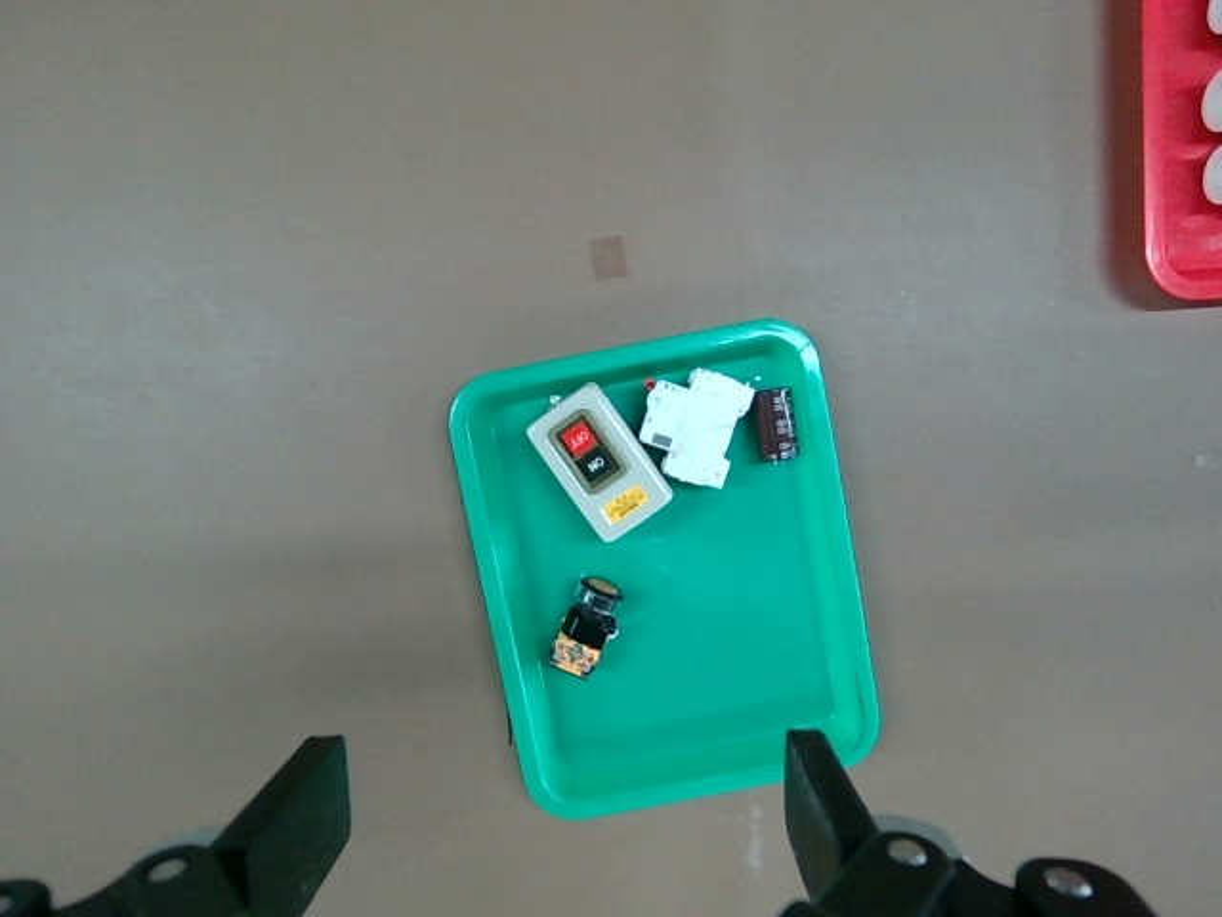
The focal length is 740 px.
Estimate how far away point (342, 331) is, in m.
0.538
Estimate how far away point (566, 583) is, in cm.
55.1
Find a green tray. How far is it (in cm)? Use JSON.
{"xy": [739, 648], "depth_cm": 55.7}
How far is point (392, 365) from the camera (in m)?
0.540
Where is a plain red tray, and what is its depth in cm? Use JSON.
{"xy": [1180, 52], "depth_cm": 51.6}
